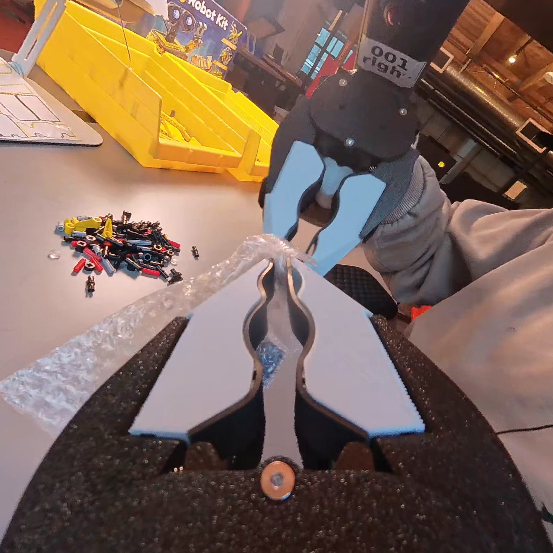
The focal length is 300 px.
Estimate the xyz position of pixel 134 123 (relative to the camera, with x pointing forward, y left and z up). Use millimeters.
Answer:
(437, 197, 211)

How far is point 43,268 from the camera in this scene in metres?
0.249

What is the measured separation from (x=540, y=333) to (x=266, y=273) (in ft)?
0.948

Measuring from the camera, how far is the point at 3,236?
0.251 m

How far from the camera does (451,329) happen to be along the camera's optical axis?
34.3 centimetres

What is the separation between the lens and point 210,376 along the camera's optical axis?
0.248ft

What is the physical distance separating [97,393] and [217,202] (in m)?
0.465

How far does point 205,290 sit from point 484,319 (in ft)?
1.004

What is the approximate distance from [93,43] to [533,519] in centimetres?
59.2

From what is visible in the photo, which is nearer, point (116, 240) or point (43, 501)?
point (43, 501)

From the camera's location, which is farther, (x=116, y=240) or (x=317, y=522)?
(x=116, y=240)

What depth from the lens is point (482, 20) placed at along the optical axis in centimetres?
462.3

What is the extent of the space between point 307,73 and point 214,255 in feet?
14.983

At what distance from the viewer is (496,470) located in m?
0.054

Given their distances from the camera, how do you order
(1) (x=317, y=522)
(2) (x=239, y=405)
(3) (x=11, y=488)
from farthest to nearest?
1. (3) (x=11, y=488)
2. (2) (x=239, y=405)
3. (1) (x=317, y=522)

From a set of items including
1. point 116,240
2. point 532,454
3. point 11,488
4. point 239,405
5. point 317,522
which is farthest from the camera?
point 116,240

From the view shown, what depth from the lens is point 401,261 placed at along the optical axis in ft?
1.298

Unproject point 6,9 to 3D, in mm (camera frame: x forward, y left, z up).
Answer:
(1961, 1626, 1608)

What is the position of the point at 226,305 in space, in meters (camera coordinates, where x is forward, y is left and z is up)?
(0.102, 0.017, -0.010)

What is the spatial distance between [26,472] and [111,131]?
0.461 m

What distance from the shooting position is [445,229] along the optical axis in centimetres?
39.9

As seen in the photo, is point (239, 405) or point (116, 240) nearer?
point (239, 405)

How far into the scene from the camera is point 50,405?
0.148 m
